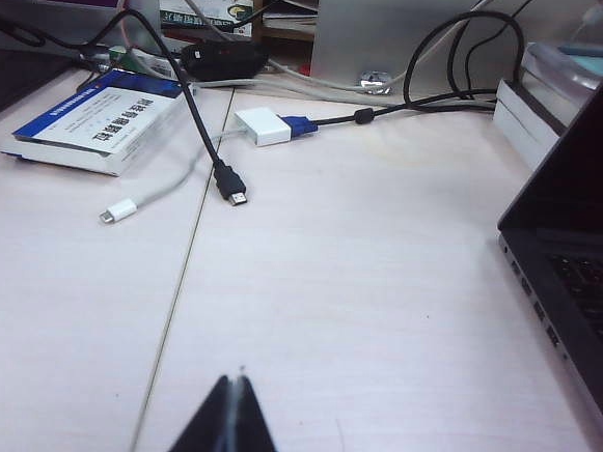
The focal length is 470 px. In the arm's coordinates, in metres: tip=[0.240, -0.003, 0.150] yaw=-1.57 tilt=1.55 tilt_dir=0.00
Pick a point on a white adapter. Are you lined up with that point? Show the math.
White adapter: at (263, 125)
Spot straight below the gripper: below the image
Gap right in the image ≈ -0.008 m
Gap up in the image ≈ 0.396 m
Image right, in the arm's axes = (cos(yaw), sin(yaw)) = (cos(-1.57), sin(-1.57)) = (0.001, -1.000)
Image up, in the arm's axes = (-sin(yaw), cos(yaw)) = (1.000, 0.001)
Move = gap right * image right + gap up * image up = -0.008 * (0.001, -1.000) + 0.396 * (1.000, 0.001) = (0.396, 0.008) m
New position = tip + move = (0.240, -0.003) + (0.396, 0.008) = (0.636, 0.005) m
Length of the move = sqrt(0.396^2 + 0.008^2) = 0.396 m
Lined up (within 0.02 m)? 0.396 >= 0.02, so no
